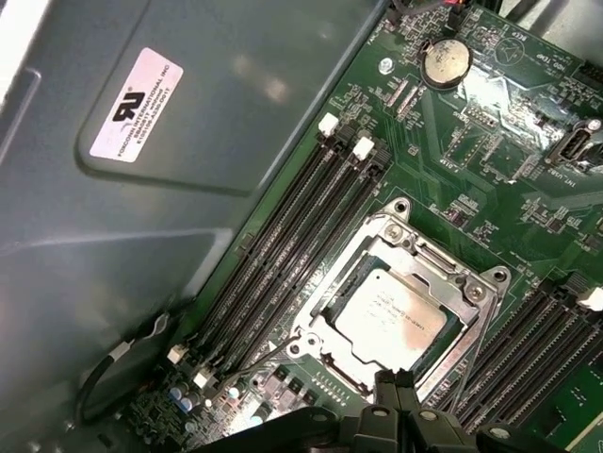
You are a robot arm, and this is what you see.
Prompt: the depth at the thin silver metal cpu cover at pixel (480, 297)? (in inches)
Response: Its depth is about 7 in.

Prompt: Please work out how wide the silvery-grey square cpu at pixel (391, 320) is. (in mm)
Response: Something like 42 mm.

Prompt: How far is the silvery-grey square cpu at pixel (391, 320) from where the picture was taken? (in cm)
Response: Approximately 18 cm.

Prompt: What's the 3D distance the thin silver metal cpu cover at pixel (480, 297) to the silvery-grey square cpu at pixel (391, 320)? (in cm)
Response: About 4 cm, straight-line.

